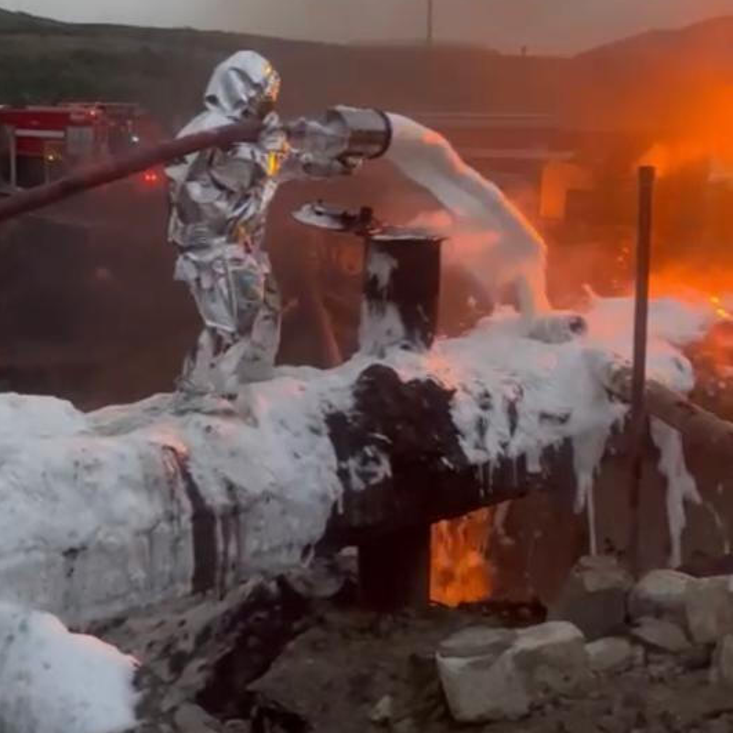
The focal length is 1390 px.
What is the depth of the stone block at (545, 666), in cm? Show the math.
Edges: (514, 670), (584, 638)
Actual span ≈ 22.8 cm
Span in pixels = √((584 − 514)² + (670 − 638)²) = 77 px
Depth = focal length × actual span / span in pixels = 1390 × 22.8 / 77 = 411.6 cm
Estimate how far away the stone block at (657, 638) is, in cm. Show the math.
Edges: (633, 625), (691, 647)
Actual span ≈ 19.3 cm
Span in pixels = √((691 − 633)² + (647 − 625)²) = 62 px
Depth = focal length × actual span / span in pixels = 1390 × 19.3 / 62 = 432.7 cm
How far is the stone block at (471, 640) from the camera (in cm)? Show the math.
Edges: (435, 652), (515, 634)
Actual span ≈ 24.8 cm
Span in pixels = √((515 − 435)² + (652 − 634)²) = 82 px
Depth = focal length × actual span / span in pixels = 1390 × 24.8 / 82 = 420.4 cm
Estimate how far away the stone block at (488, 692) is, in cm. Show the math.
Edges: (443, 696), (531, 696)
Actual span ≈ 24.8 cm
Span in pixels = 531 − 443 = 88 px
Depth = focal length × actual span / span in pixels = 1390 × 24.8 / 88 = 391.7 cm
